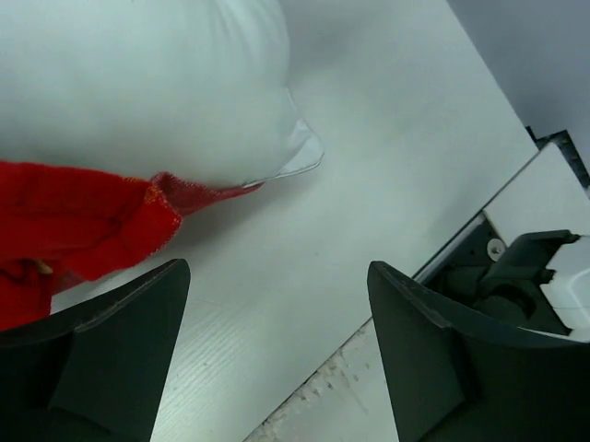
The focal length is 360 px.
The picture puts the point at <290, 70> at a depth of 0.399 m.
Depth comparison of the point at <138, 412> and the point at <435, 52>: the farther is the point at <435, 52>.
Between the point at <399, 99> and the point at <518, 97>, the lens is nearest to the point at <399, 99>.
The point at <557, 152> and the point at <518, 97> are 0.100 m apart.
The z-distance from the camera to the point at <292, 361> is 0.360 m.
Along the camera's viewing axis, the point at <557, 152> is 0.529 m out.
